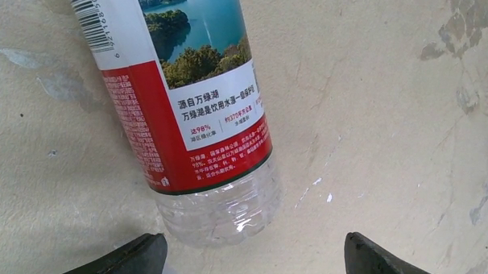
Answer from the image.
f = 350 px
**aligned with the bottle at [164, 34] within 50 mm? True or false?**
false

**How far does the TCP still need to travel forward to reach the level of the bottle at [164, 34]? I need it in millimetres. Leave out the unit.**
33

